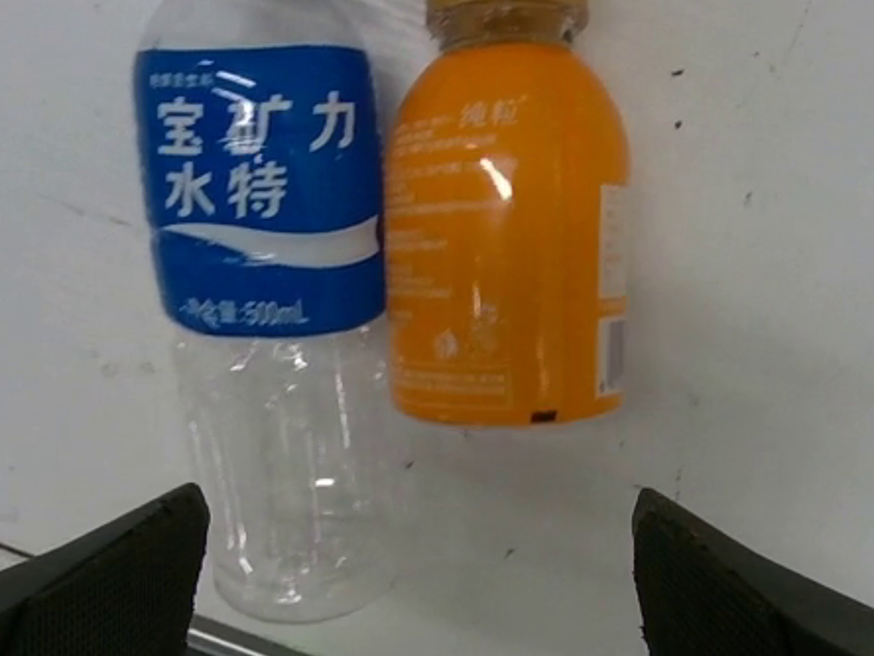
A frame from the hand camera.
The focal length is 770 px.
If the photo is rotated 180 degrees, on which side of the orange juice bottle near <508, 154> does the blue-labelled bottle near <254, 89> appear, left or right?

Right.

If the picture were rotated 90 degrees to the left, would the orange juice bottle near <508, 154> sit below or above the blue-labelled bottle near <254, 89>?

Above.

